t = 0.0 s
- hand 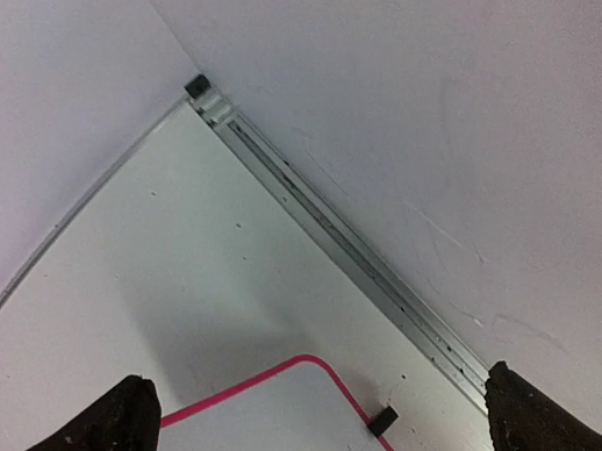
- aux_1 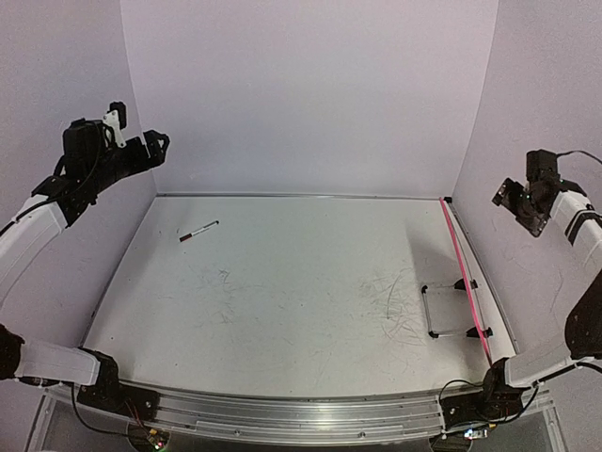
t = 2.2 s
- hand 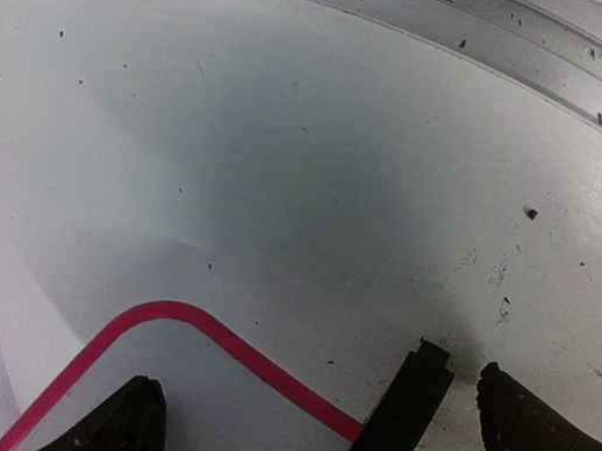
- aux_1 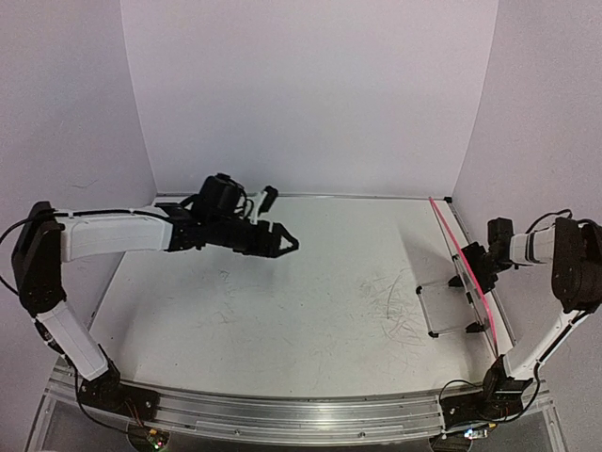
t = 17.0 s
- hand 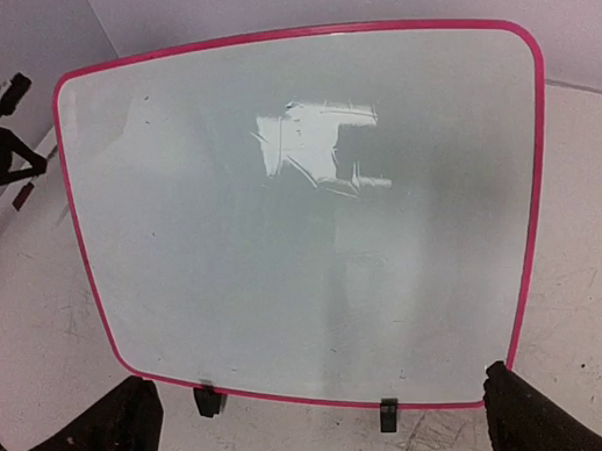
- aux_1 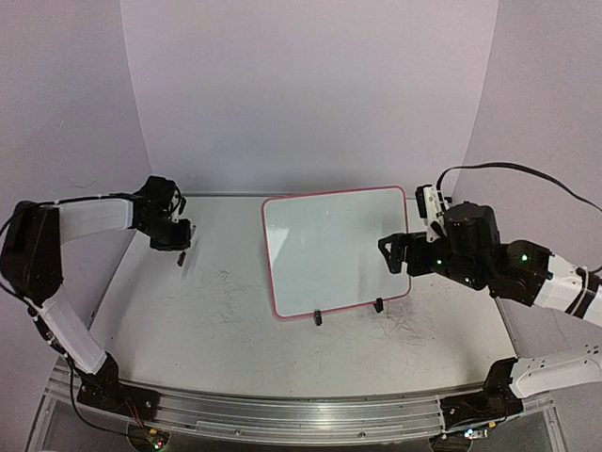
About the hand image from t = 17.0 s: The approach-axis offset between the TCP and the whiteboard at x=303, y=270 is sixteen centimetres.
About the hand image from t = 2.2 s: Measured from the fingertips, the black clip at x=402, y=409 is three centimetres away.
